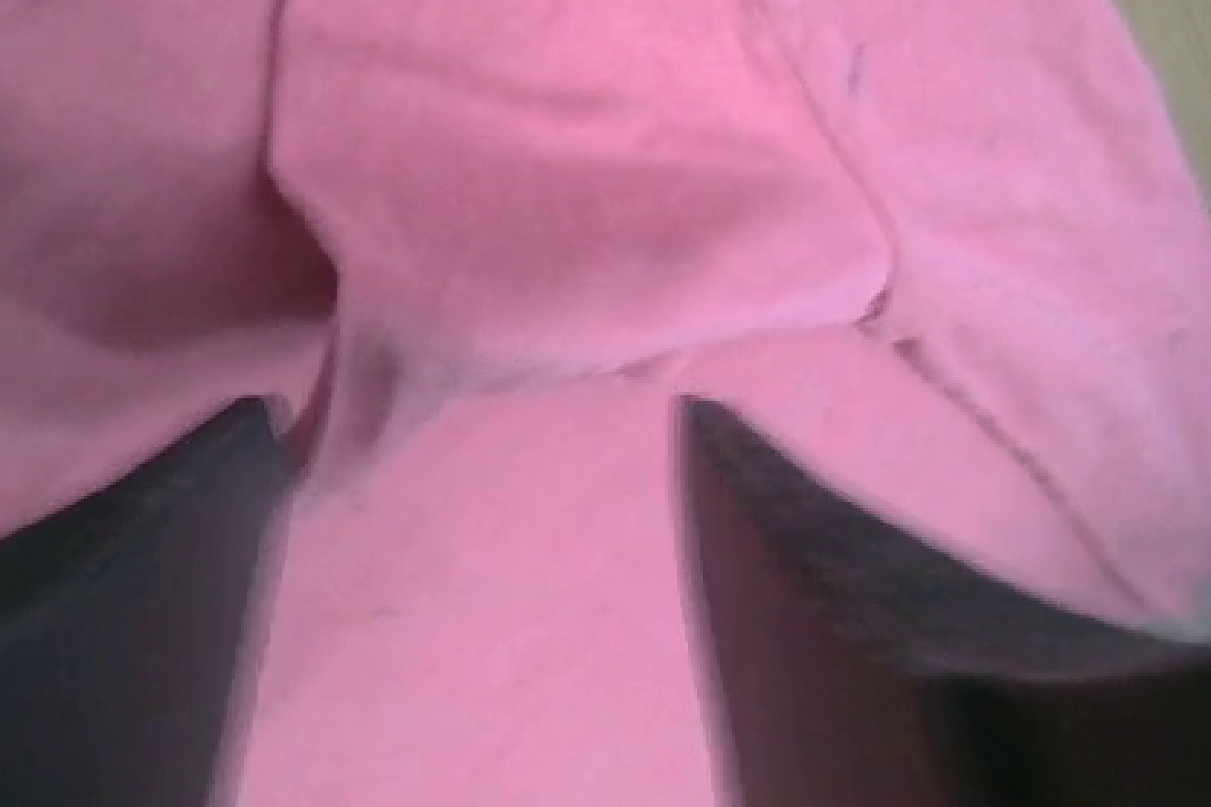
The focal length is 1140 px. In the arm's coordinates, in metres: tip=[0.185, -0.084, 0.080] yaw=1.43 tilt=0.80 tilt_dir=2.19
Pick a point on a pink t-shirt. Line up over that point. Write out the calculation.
Pink t-shirt: at (486, 21)
Where the gripper would land: (251, 276)
Gap right in the image ≈ 0.050 m
Gap up in the image ≈ 0.040 m
Image right, in the arm's axes = (cos(yaw), sin(yaw)) = (cos(1.43), sin(1.43)) = (0.140, 0.990)
Image up, in the arm's axes = (-sin(yaw), cos(yaw)) = (-0.990, 0.140)
Move = gap right · image right + gap up · image up = 0.050 · (0.140, 0.990) + 0.040 · (-0.990, 0.140) = (-0.033, 0.055) m
Goal = tip + move = (0.185, -0.084) + (-0.033, 0.055) = (0.152, -0.029) m
Distance to move = √((-0.033)² + 0.055²) = 0.064 m
Lined up already (within 0.02 m)? 0.064 ≥ 0.02, so no
